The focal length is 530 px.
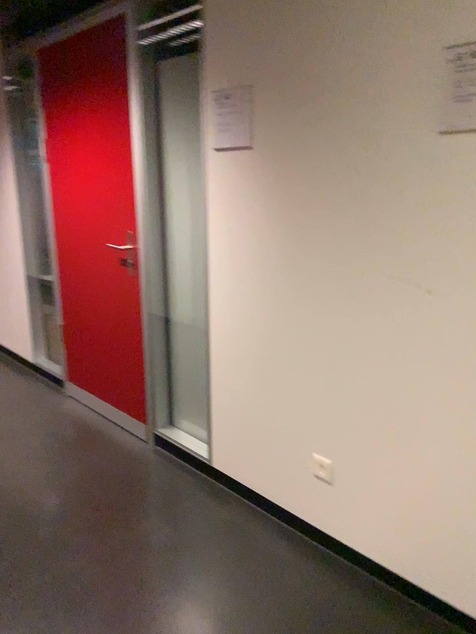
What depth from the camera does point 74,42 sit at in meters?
2.71

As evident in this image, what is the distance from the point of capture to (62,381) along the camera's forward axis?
11.9ft

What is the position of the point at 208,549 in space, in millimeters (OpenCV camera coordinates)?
(-110, 916, 2012)

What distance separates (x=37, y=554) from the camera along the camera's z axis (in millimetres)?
1991

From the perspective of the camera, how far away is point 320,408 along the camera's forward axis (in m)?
1.91

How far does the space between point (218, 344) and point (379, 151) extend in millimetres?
1056

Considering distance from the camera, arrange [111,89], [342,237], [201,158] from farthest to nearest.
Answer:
[111,89] → [201,158] → [342,237]

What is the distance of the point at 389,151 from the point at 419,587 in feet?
4.55

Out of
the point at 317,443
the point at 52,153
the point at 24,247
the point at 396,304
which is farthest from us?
the point at 24,247

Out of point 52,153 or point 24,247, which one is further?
point 24,247

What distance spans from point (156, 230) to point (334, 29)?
4.18 feet

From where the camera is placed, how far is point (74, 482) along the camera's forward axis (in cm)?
246

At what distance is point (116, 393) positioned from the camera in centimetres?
304

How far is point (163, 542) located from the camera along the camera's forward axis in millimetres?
2059

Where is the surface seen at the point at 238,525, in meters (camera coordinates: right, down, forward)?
(0.00, 0.88, 2.16)

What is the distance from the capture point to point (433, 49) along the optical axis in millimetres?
1390

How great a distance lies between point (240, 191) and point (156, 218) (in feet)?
2.21

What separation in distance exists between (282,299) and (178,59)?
1196mm

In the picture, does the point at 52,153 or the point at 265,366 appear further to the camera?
the point at 52,153

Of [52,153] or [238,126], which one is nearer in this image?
[238,126]

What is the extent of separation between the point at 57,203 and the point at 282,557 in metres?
2.32

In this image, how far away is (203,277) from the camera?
2.45m

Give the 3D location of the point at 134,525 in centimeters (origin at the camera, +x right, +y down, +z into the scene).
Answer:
(-42, 88, 216)
